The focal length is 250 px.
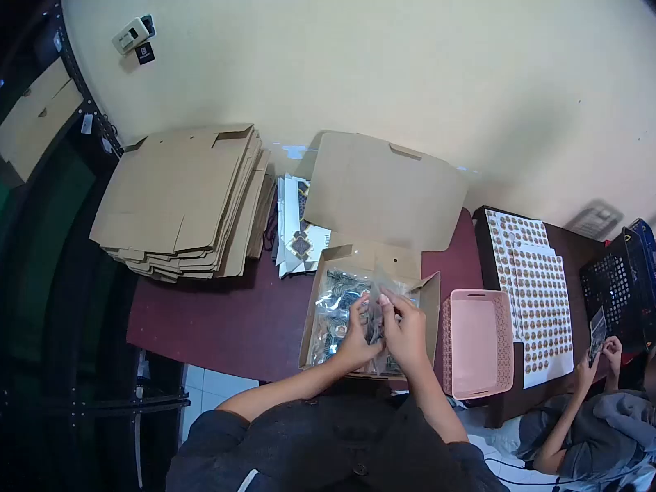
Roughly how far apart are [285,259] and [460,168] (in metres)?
0.609

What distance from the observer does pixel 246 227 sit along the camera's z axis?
602mm

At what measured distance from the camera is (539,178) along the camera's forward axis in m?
0.583

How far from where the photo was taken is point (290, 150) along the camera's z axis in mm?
732

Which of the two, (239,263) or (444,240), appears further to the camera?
(444,240)

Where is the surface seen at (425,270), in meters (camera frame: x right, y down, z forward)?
(0.308, 0.078, 0.754)

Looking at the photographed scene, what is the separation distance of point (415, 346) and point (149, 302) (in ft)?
2.646

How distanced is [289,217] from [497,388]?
2.773 feet

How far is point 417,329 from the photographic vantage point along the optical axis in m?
0.344

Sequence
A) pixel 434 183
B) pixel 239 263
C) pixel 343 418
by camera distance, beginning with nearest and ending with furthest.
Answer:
pixel 343 418 → pixel 239 263 → pixel 434 183

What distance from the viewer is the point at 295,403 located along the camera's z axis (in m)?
0.302

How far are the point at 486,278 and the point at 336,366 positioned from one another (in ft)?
2.097

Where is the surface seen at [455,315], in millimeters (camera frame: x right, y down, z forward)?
(348, 192, 611)

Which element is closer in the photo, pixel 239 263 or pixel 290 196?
pixel 239 263

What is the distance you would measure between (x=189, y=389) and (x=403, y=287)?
1381mm

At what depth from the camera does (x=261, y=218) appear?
0.772 meters

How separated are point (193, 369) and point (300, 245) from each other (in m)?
1.103

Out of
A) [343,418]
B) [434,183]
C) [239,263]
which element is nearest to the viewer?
[343,418]

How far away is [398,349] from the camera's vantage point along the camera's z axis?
0.342 m

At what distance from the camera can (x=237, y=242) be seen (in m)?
0.584

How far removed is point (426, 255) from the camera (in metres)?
0.775

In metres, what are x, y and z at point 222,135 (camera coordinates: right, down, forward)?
(-0.299, -0.304, 0.607)
